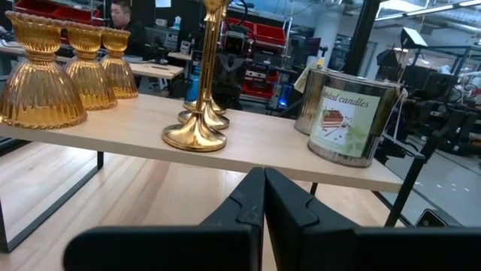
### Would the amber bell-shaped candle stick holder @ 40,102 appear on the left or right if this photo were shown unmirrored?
left

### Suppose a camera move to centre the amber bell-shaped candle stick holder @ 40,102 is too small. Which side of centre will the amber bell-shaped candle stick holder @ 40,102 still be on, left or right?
left

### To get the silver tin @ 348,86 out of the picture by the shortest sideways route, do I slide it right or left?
right

